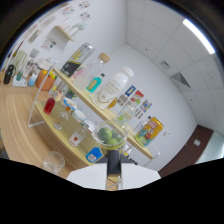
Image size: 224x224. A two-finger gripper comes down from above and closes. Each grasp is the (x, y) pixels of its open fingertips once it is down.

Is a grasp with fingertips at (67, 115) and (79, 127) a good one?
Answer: No

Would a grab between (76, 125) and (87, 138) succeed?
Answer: Yes

